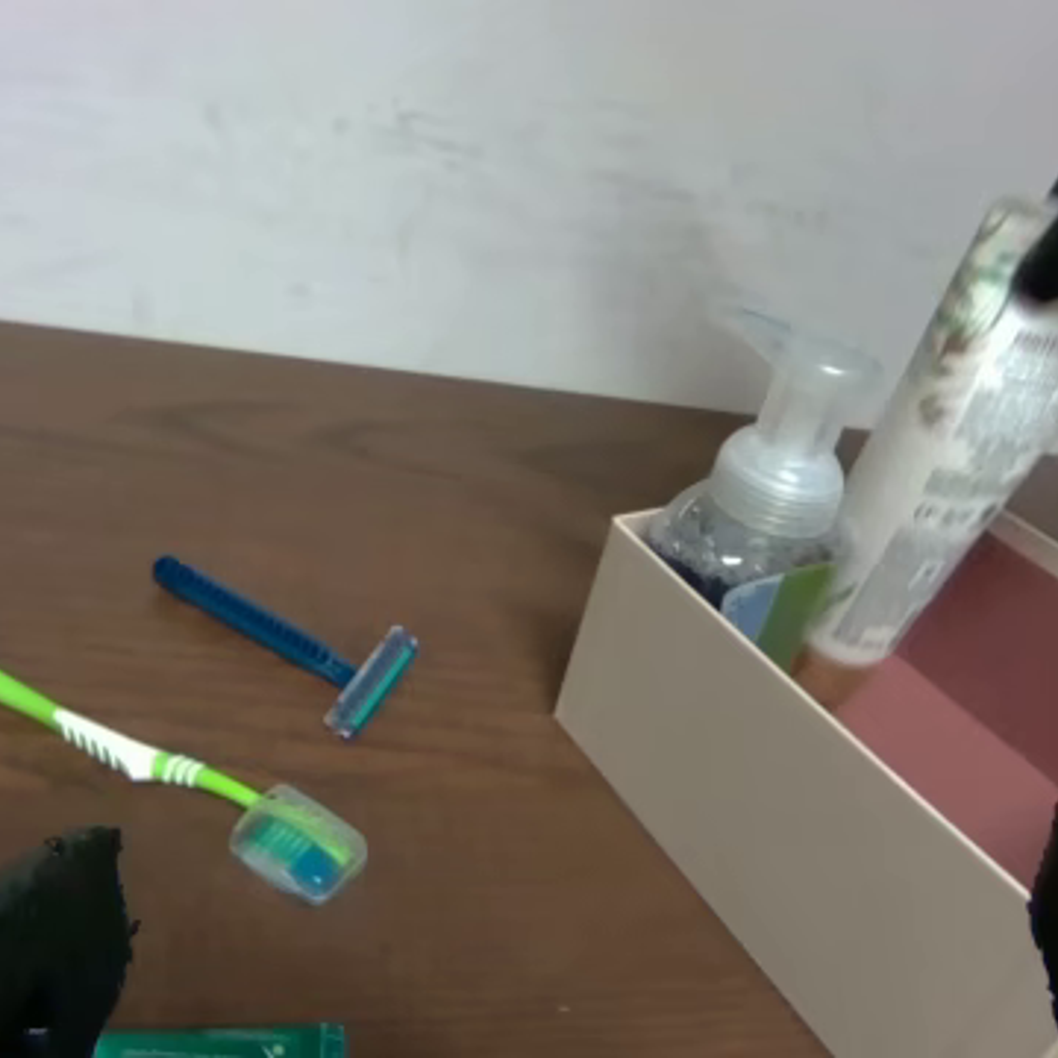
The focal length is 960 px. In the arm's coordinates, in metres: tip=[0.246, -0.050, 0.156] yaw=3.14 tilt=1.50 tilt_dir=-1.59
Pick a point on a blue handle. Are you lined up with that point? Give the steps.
Blue handle: at (180, 577)
Spot straight below the gripper: below the image
Gap right in the image ≈ -0.114 m
Gap up in the image ≈ 0.255 m
Image right, in the arm's axes = (cos(yaw), sin(yaw)) = (cos(3.14), sin(3.14)) = (-1.000, 0.002)
Image up, in the arm's axes = (-sin(yaw), cos(yaw)) = (-0.002, -1.000)
Move = gap right × image right + gap up × image up = -0.114 × (-1.000, 0.002) + 0.255 × (-0.002, -1.000) = (0.113, -0.255) m
Goal = tip + move = (0.246, -0.050) + (0.113, -0.255) = (0.359, -0.305) m
Distance to move = √(0.113² + (-0.255)²) = 0.279 m
Lined up (within 0.02 m)? 0.279 ≥ 0.02, so no
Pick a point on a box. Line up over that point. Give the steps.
Box: at (844, 824)
Spot straight below the gripper: below the image
Gap right in the image ≈ 0.106 m
Gap up in the image ≈ 0.119 m
Image right, in the arm's axes = (cos(yaw), sin(yaw)) = (cos(3.14), sin(3.14)) = (-1.000, 0.002)
Image up, in the arm's axes = (-sin(yaw), cos(yaw)) = (-0.002, -1.000)
Move = gap right × image right + gap up × image up = 0.106 × (-1.000, 0.002) + 0.119 × (-0.002, -1.000) = (-0.106, -0.119) m
Goal = tip + move = (0.246, -0.050) + (-0.106, -0.119) = (0.140, -0.169) m
Distance to move = √((-0.106)² + (-0.119)²) = 0.159 m
Lined up before moving (within 0.02 m)? 0.159 ≥ 0.02, so no
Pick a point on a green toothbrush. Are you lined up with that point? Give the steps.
Green toothbrush: at (298, 841)
Spot straight below the gripper: below the image
Gap right in the image ≈ -0.039 m
Gap up in the image ≈ 0.136 m
Image right, in the arm's axes = (cos(yaw), sin(yaw)) = (cos(3.14), sin(3.14)) = (-1.000, 0.002)
Image up, in the arm's axes = (-sin(yaw), cos(yaw)) = (-0.002, -1.000)
Move = gap right × image right + gap up × image up = -0.039 × (-1.000, 0.002) + 0.136 × (-0.002, -1.000) = (0.039, -0.136) m
Goal = tip + move = (0.246, -0.050) + (0.039, -0.136) = (0.285, -0.186) m
Distance to move = √(0.039² + (-0.136)²) = 0.141 m
Lined up (within 0.02 m)? 0.141 ≥ 0.02, so no
